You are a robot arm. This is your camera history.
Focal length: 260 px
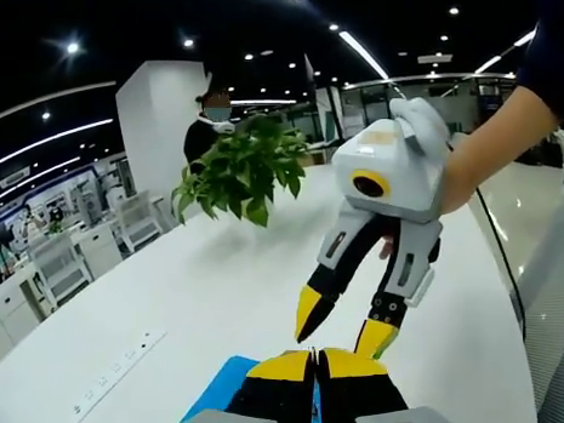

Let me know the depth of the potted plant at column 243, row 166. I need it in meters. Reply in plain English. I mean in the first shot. Maybe 0.596 meters.
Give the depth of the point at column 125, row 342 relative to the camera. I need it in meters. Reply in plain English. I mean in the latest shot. Roughly 0.396 meters.
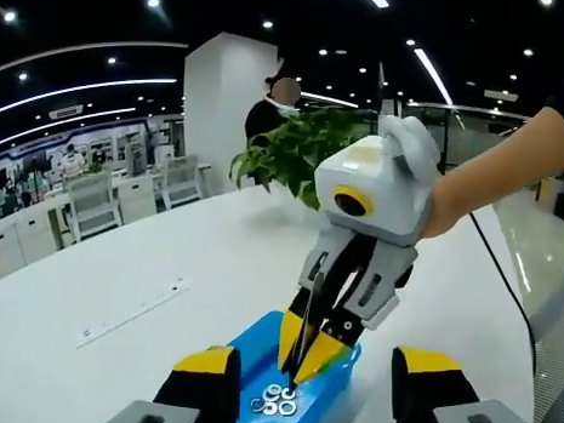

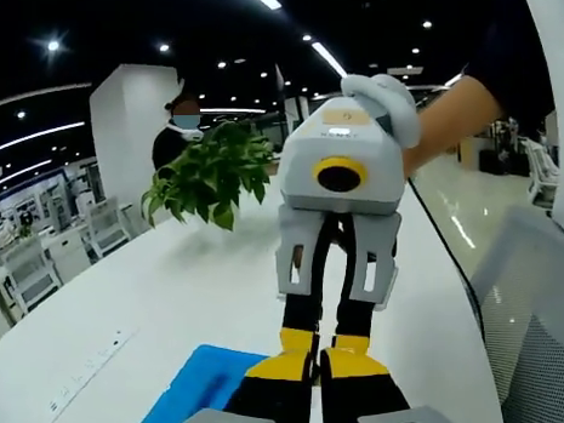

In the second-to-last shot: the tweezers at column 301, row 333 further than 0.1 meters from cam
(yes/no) yes
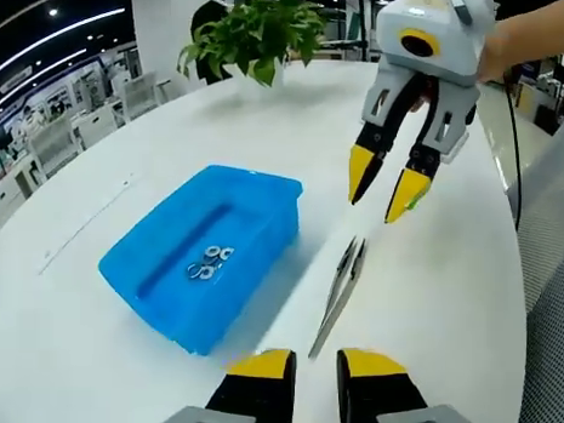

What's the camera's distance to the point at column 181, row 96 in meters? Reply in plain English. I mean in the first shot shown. Close to 3.074 meters.
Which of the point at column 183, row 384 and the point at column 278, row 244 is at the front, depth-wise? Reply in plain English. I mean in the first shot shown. It looks like the point at column 183, row 384 is nearer.
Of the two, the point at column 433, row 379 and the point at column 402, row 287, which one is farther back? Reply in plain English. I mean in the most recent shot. The point at column 402, row 287, it's more distant.
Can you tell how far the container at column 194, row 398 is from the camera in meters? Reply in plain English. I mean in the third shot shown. 0.232 meters from the camera.
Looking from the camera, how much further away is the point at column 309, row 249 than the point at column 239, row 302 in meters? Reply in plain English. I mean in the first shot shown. It's 0.146 meters farther away.
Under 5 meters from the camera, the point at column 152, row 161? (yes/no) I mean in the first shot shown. yes
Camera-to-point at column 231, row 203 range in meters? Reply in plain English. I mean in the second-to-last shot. Its depth is about 0.664 meters.
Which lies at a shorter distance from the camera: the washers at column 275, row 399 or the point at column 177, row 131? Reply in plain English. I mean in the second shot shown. The washers at column 275, row 399 are closer.
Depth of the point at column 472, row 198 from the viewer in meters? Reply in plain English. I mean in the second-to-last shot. 3.073 meters or so.
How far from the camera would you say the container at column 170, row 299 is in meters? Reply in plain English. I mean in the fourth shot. Close to 0.206 meters.
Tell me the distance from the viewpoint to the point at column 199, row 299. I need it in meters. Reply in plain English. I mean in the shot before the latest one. The point at column 199, row 299 sits about 0.477 meters away.
